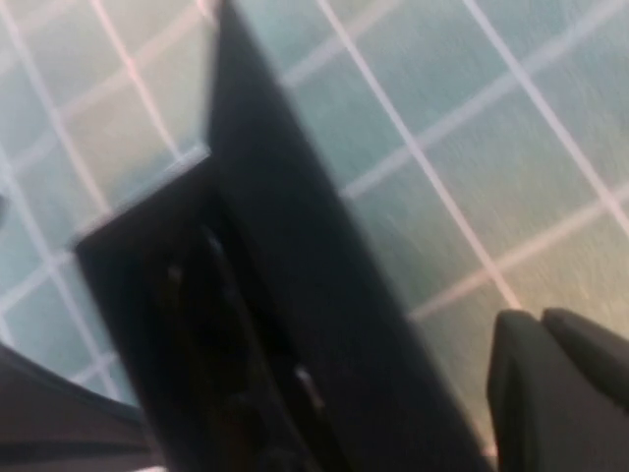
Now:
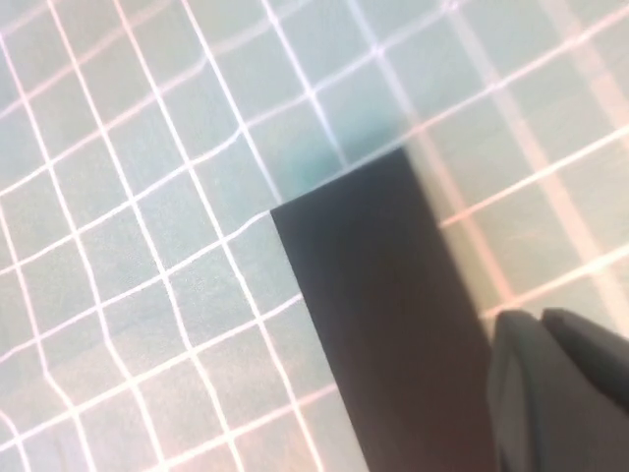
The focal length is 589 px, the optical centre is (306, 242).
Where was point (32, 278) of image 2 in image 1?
out of view
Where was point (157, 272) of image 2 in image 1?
out of view
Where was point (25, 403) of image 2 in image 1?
out of view
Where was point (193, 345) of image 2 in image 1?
hidden
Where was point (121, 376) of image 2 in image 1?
out of view
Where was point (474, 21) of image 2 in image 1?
out of view
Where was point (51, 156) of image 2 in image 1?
out of view
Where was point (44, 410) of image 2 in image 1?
out of view
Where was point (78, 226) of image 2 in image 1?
out of view
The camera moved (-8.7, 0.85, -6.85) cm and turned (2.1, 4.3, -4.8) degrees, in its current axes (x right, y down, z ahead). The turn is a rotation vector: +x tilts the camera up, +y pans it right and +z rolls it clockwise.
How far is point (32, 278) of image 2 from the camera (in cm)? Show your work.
Match in image 1: out of view, so can't triangulate
Estimated depth ≈ 35.0 cm
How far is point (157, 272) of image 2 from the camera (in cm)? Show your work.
Match in image 1: out of view, so can't triangulate
Estimated depth ≈ 32.8 cm
